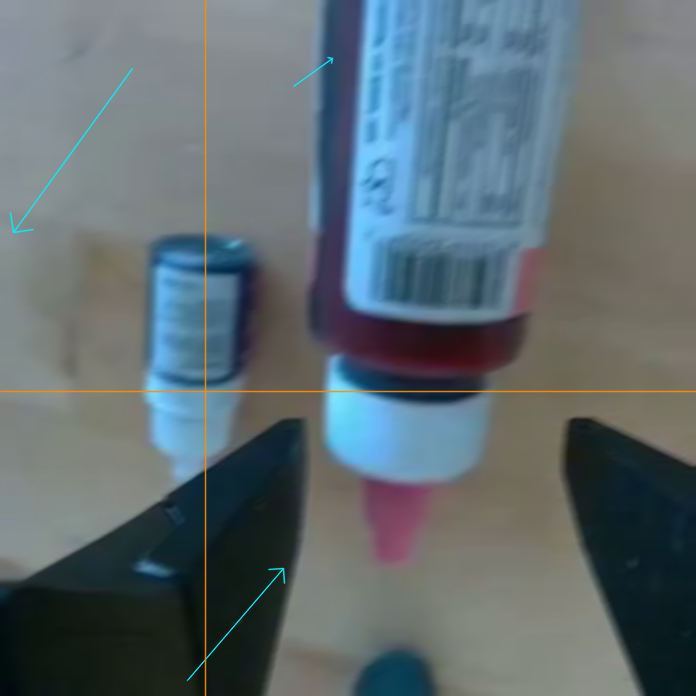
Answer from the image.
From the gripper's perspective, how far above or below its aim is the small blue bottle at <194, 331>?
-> Up by 0.8 inches.
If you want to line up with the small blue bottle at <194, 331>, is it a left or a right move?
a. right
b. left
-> b
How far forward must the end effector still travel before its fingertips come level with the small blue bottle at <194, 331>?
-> 0.3 inches.
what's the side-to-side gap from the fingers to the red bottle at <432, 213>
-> Left by 0.2 inches.
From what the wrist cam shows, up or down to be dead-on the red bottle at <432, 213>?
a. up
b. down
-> a
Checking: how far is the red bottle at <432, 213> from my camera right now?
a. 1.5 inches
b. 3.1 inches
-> b
